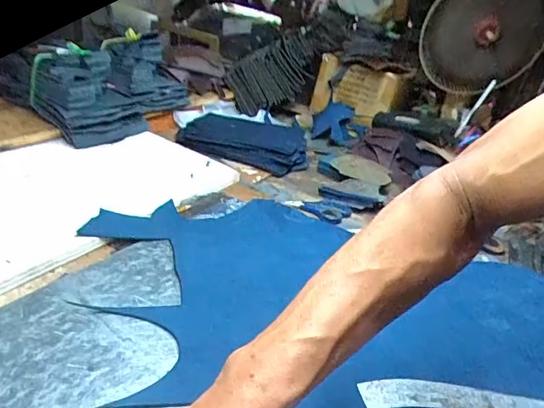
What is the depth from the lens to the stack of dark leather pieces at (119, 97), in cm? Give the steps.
Opposite edges: (33, 110), (179, 81)
Real size parallel to the image plane ≈ 32.8 cm
Size in the image = √((179 − 33)² + (110 − 81)²) = 149 px
Focal length ≈ 450 px
Distance = focal length × real size / size in the image = 450 × 32.8 / 149 = 99.1 cm
